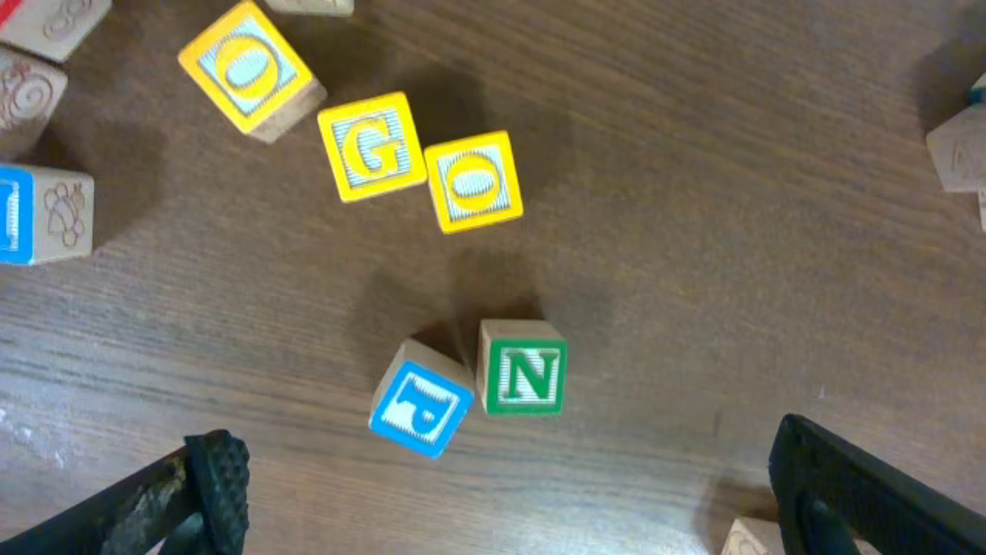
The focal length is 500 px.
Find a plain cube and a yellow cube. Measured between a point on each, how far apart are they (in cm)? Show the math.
Plain cube: pixel (46, 25), depth ≈ 16.1 cm
Yellow cube: pixel (473, 184), depth ≈ 17.5 cm
Difference in the image plane ≈ 14.6 cm
Depth difference = 17.5 - 16.1 = 1.4 cm
Distance = sqrt(difference in the image plane^2 + depth difference^2) = sqrt(14.6^2 + 1.4^2) = 14.7 cm
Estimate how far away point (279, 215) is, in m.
0.197
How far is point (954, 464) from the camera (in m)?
0.264
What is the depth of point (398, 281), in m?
0.208
